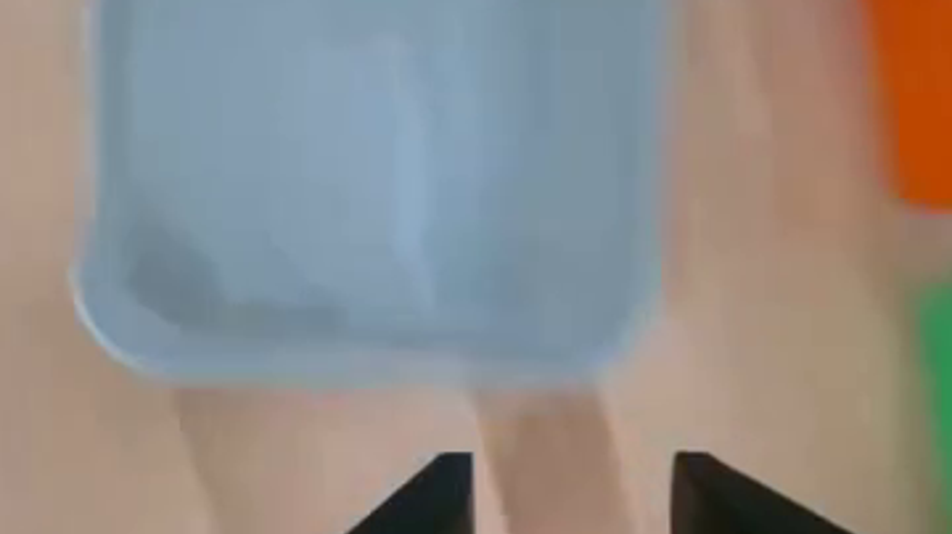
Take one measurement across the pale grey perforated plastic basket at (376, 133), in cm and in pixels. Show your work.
Actual span ≈ 19.2 cm
Edges: (96, 133), (659, 133)
Span in the image = 659 - 96 = 563 px
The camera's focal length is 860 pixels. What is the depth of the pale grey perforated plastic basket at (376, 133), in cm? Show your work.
Distance = focal length × actual span / span in the image = 860 × 19.2 / 563 = 29.3 cm
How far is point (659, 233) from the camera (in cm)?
32.1
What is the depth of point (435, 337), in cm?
29.1
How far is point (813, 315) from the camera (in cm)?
34.9
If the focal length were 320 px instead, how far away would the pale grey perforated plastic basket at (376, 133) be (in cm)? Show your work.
Distance = focal length × actual span / span in the image = 320 × 19.2 / 563 = 10.9 cm
